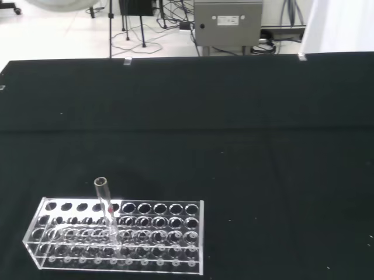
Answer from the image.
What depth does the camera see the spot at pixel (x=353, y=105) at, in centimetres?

I'd estimate 85.2 cm.

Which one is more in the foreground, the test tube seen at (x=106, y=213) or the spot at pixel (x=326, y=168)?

Closer: the test tube seen at (x=106, y=213)

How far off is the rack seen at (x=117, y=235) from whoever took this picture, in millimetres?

539 mm from the camera.

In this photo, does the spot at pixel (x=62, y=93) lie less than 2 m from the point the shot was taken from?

Yes

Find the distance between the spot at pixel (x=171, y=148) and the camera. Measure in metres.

Roughly 0.748 m.

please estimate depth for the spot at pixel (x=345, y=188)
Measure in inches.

It's about 25.8 in away.

